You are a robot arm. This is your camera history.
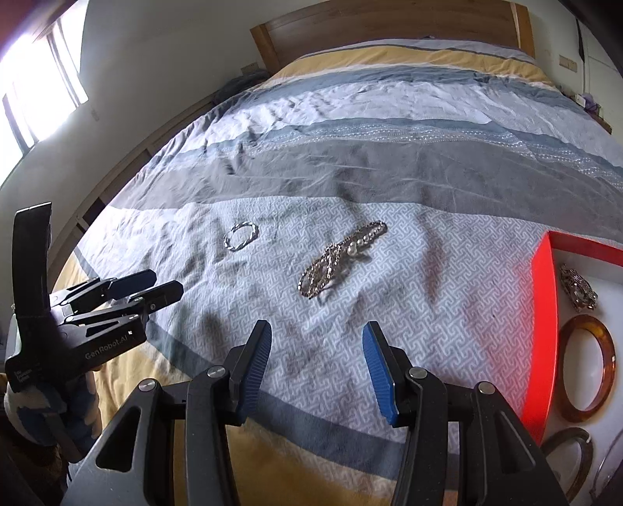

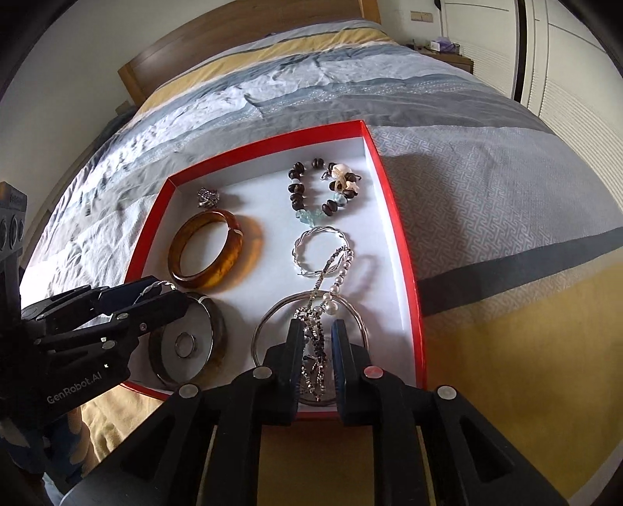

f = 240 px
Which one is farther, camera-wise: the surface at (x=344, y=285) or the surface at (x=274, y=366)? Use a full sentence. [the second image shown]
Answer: Of the surface at (x=344, y=285) and the surface at (x=274, y=366), the one farther from the camera is the surface at (x=344, y=285).
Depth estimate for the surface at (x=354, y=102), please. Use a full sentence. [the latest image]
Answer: From where the picture was taken, the surface at (x=354, y=102) is about 28.6 centimeters away.
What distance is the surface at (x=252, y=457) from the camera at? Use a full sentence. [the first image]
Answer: Seen from the camera, the surface at (x=252, y=457) lies at a depth of 11.5 centimeters.
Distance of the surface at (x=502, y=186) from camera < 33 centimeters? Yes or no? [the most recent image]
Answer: Yes.
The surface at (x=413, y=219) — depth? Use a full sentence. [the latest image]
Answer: From the look of it, the surface at (x=413, y=219) is 15.7 centimeters from the camera.
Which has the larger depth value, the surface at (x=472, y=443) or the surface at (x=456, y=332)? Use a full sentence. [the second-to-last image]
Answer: Looking at the surface at (x=472, y=443) and the surface at (x=456, y=332), the one further back is the surface at (x=456, y=332).
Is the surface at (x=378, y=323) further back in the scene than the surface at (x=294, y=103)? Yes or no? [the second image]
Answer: No.
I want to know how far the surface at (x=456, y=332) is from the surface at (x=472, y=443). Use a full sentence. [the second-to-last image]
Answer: Taking depth into account, the surface at (x=456, y=332) and the surface at (x=472, y=443) are 9.3 centimeters apart.
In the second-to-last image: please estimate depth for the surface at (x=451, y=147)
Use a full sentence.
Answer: Along the camera's viewing axis, the surface at (x=451, y=147) is 24.7 centimeters out.
